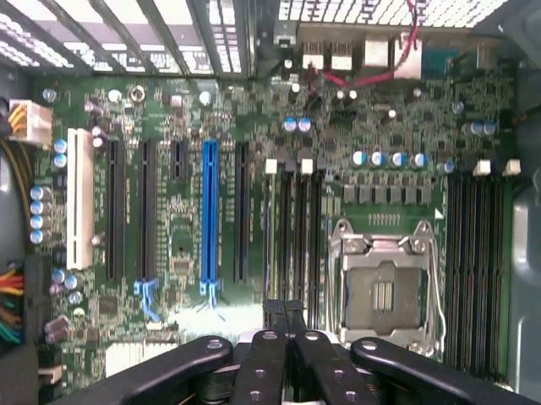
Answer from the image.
1. what depth is the socket near x=385, y=292 at
Somewhere near 22.2 centimetres.
2. Between the spot at pixel x=65, y=18 and the spot at pixel x=487, y=174, what's closest to the camera?
Pretty sure it's the spot at pixel x=65, y=18.
3. What's the depth to the spot at pixel x=389, y=94?
Somewhere near 22.3 centimetres.
4. Need the closer of the spot at pixel x=418, y=14 and the spot at pixel x=515, y=341 to the camera.
The spot at pixel x=418, y=14 is closest.
5. Tell me the distance between the spot at pixel x=487, y=174 and the socket near x=385, y=292.
Around 10.0 centimetres, point to point.
6. The spot at pixel x=515, y=341 to the spot at pixel x=401, y=261, how far?
Around 9.9 centimetres.
7. Where along the depth axis is the spot at pixel x=447, y=167, counting from the camera?
Estimated at 21.9 centimetres.
8. Estimate depth: the spot at pixel x=401, y=261.
21.8 centimetres from the camera.
